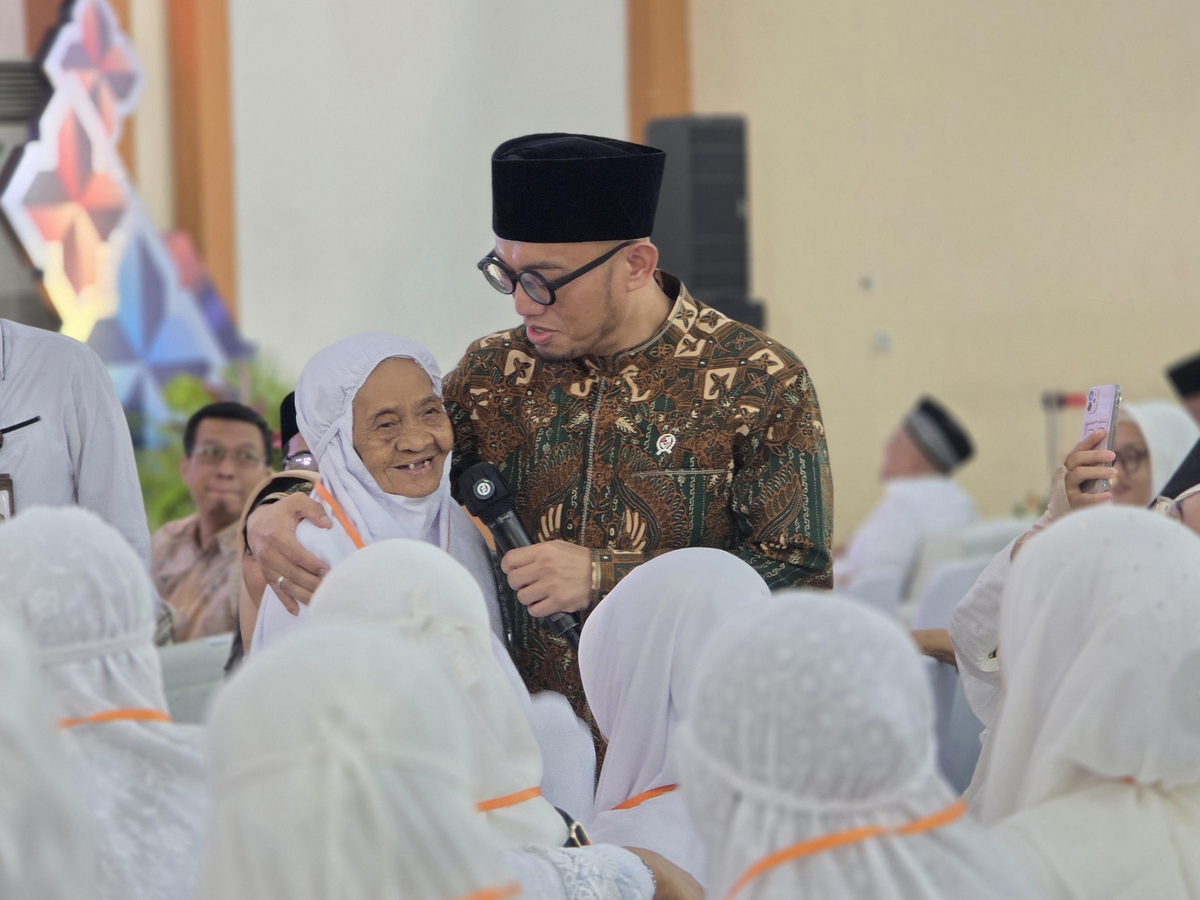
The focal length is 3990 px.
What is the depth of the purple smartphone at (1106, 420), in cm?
545.0
